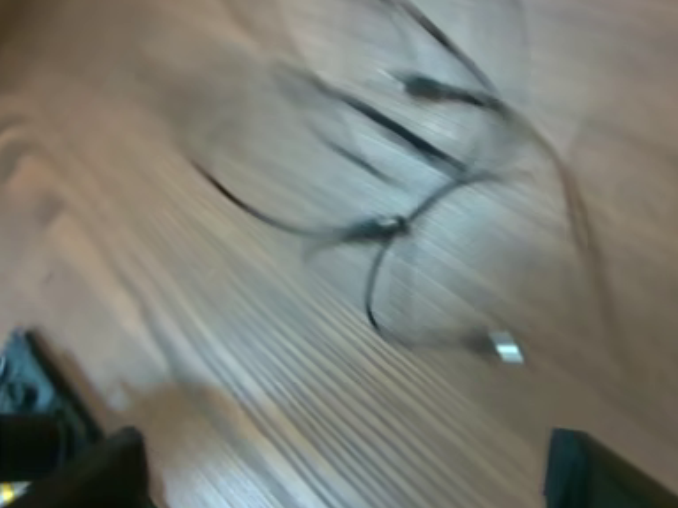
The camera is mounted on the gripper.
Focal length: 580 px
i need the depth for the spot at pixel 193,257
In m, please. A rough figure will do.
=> 0.50
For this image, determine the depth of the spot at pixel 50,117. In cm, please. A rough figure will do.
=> 68
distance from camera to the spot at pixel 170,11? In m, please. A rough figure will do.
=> 0.61
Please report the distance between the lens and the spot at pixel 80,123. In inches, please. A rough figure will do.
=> 25
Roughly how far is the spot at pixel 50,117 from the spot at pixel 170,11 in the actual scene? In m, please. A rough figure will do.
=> 0.21
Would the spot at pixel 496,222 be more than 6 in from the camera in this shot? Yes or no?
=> yes
